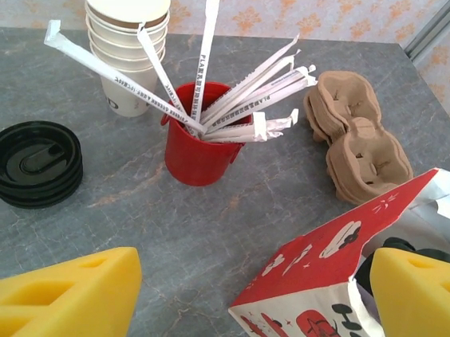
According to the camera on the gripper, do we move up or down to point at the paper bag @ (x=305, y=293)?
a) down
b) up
a) down
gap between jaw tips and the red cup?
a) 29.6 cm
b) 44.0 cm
a) 29.6 cm
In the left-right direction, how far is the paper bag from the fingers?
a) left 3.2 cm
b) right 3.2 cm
b) right 3.2 cm
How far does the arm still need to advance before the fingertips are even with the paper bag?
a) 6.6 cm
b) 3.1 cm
a) 6.6 cm
